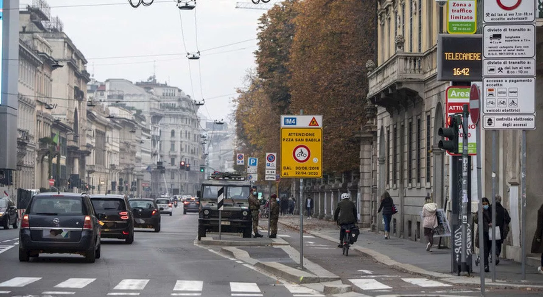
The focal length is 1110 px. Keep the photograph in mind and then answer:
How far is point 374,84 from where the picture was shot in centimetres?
4284

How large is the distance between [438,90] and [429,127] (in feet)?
7.41

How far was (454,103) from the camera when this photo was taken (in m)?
20.2

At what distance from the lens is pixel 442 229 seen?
30.8 m

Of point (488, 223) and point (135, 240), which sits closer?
point (488, 223)

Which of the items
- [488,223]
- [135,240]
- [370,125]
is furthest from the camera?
[370,125]

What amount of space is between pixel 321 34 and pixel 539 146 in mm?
29269

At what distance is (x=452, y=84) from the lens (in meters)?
21.4

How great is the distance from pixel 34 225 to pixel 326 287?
26.0 feet

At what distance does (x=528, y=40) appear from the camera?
16.8 m

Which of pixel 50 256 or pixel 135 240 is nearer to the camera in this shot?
pixel 50 256

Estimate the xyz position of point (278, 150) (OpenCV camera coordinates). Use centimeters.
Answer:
(50, 12, 7831)

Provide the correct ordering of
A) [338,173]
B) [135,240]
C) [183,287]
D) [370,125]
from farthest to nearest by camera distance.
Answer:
1. [338,173]
2. [370,125]
3. [135,240]
4. [183,287]

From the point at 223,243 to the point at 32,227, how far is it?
1164 centimetres

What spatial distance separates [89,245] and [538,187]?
10295mm

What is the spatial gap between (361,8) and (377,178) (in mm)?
8751

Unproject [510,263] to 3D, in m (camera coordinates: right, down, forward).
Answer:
(5.40, 2.60, 25.03)

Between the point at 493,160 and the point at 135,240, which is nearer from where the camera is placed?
the point at 493,160

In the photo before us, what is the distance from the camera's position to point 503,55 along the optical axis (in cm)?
1683

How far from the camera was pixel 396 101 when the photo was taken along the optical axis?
41.4 m

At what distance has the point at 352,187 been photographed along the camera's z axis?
6003 cm

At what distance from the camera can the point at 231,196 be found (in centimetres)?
3988

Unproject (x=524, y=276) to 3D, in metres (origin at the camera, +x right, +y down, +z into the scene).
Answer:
(4.44, 2.25, 19.39)
